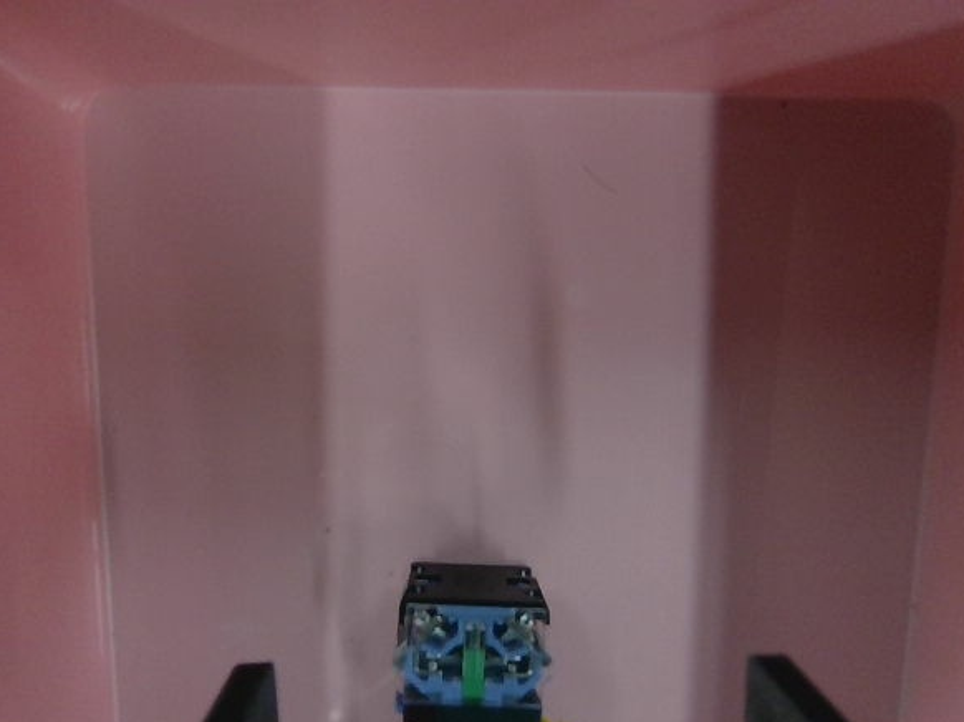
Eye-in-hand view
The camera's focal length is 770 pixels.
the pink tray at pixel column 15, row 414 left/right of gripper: left
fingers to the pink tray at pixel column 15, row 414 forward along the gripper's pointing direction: 1 centimeter
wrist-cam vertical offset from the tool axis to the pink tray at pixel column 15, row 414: up: 5 centimeters
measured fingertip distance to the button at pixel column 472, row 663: 2 centimeters
